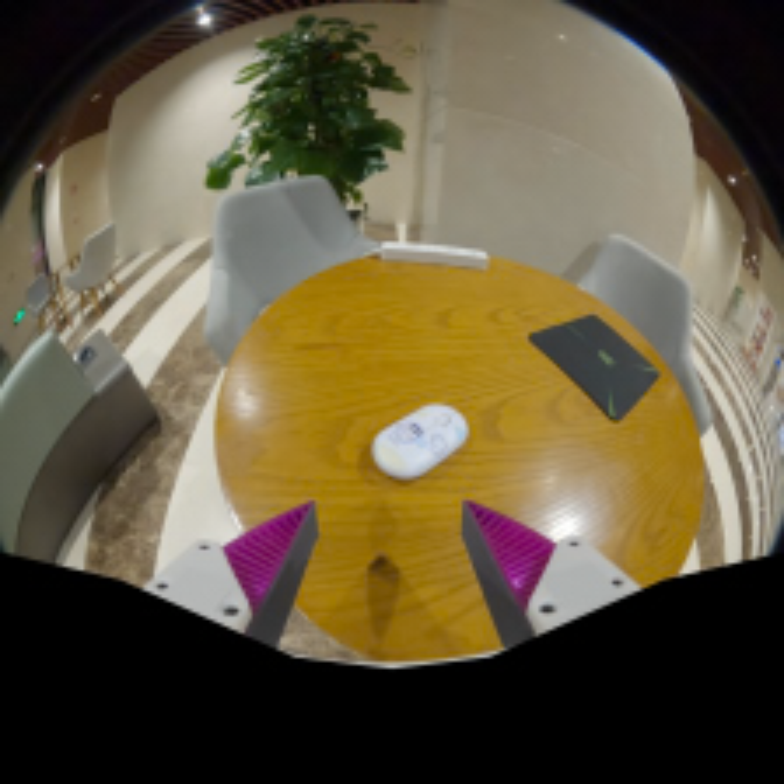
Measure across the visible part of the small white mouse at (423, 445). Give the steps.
Physical size ≈ 5.1 cm
Edge pixels: (408, 419), (434, 464)
Size in the image = √((434 − 408)² + (464 − 419)²) = 52 px
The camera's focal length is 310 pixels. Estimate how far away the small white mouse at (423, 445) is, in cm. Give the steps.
Distance = focal length × physical size / size in the image = 310 × 5.1 / 52 = 30.4 cm
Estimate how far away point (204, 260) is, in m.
2.498
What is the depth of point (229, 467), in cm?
27.6
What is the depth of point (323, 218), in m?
1.041
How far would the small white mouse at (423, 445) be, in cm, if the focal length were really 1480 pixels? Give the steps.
Distance = focal length × physical size / size in the image = 1480 × 5.1 / 52 = 145.2 cm
